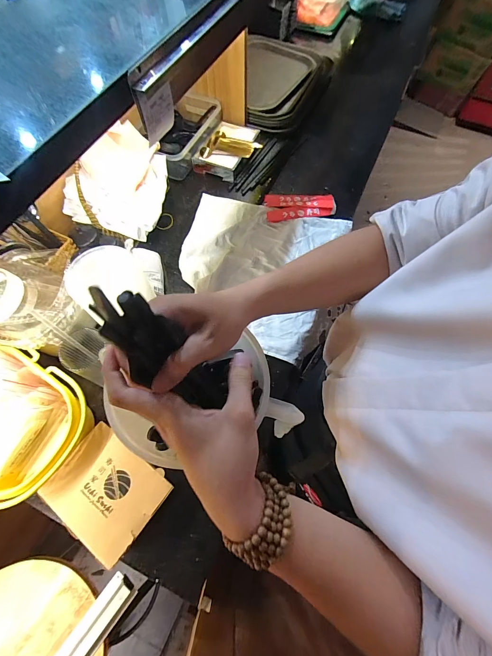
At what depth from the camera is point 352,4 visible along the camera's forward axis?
3.548 ft

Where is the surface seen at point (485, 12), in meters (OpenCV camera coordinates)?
(1.325, -1.747, 1.596)

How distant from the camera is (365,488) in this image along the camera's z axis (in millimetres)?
270

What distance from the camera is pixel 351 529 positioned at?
0.270 metres

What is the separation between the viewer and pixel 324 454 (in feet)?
1.244

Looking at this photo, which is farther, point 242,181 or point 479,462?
point 242,181

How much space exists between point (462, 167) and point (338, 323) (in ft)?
6.906

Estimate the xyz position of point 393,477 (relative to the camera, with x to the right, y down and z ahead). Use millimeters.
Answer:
(124, 125, 244)

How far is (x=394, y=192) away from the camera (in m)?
1.882

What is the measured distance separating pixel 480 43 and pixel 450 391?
2.635m

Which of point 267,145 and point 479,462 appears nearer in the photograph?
point 479,462

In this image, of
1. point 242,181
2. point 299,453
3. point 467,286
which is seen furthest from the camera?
point 242,181

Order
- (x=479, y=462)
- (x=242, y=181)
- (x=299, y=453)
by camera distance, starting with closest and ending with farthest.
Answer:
(x=479, y=462) < (x=299, y=453) < (x=242, y=181)

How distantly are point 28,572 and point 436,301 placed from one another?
0.826m

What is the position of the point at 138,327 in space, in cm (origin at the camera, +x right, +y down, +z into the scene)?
(-7.4, 0.0, 20.0)

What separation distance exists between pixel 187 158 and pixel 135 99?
0.396 meters

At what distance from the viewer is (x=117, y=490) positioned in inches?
16.94

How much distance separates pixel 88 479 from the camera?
43.6cm

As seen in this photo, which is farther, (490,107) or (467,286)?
(490,107)

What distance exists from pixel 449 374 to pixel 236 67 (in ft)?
2.740

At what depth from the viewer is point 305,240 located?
2.238 feet

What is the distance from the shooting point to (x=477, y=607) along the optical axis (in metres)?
0.172

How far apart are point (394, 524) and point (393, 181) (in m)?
2.216
